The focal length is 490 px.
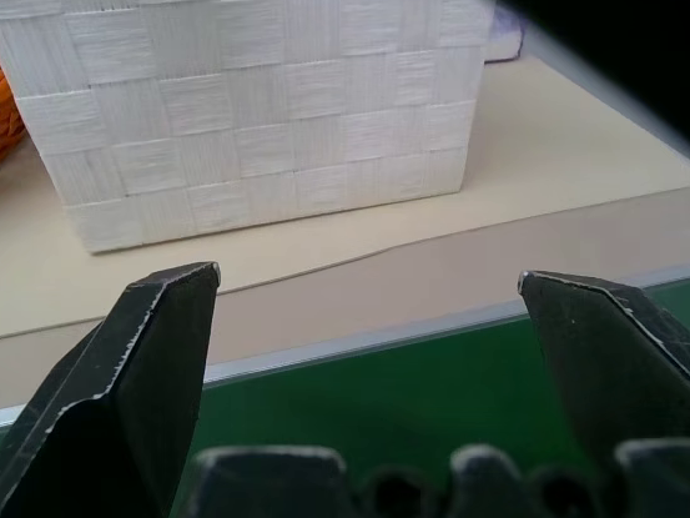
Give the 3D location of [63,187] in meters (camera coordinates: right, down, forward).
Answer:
(-0.138, -0.035, 0.237)

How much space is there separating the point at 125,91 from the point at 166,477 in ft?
0.653

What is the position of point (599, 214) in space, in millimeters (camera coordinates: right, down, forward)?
(144, -25, 281)

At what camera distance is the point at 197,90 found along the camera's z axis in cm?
22.8

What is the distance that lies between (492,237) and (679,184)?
0.135 meters

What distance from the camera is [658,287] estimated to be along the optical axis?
0.406 feet

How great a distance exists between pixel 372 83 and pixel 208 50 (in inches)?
3.27

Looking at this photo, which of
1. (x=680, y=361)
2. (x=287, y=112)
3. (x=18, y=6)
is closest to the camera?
(x=680, y=361)

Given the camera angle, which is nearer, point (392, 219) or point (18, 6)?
point (18, 6)

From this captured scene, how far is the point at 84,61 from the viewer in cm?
20.7

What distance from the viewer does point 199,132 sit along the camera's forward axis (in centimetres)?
24.1

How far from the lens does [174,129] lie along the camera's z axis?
0.236 meters

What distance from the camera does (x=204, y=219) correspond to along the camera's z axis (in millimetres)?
270

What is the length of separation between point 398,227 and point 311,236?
0.158ft

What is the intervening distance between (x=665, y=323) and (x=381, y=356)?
0.189 ft

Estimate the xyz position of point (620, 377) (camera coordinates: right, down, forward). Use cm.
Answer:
(4.0, 1.7, 7.3)

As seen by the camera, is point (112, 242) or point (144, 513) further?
point (112, 242)

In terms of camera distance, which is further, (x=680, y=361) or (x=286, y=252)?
(x=286, y=252)

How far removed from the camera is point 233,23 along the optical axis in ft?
0.706

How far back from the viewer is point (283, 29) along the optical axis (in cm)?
22.3

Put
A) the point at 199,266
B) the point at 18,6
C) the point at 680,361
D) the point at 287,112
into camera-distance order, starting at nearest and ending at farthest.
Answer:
1. the point at 680,361
2. the point at 199,266
3. the point at 18,6
4. the point at 287,112

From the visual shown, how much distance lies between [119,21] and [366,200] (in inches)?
6.18

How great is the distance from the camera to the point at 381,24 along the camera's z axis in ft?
0.776
